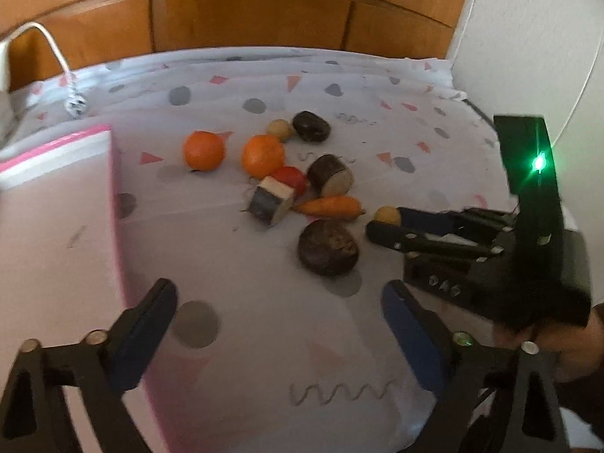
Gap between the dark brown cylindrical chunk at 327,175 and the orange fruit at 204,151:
8 centimeters
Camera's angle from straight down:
39 deg
